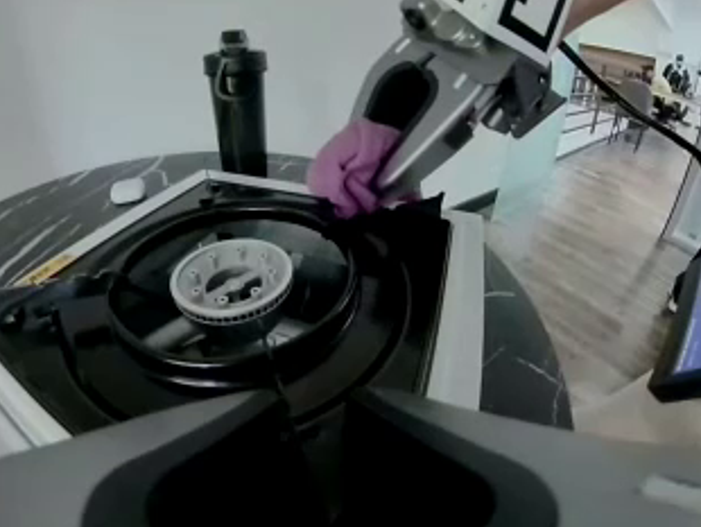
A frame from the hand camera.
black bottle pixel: (238,105)
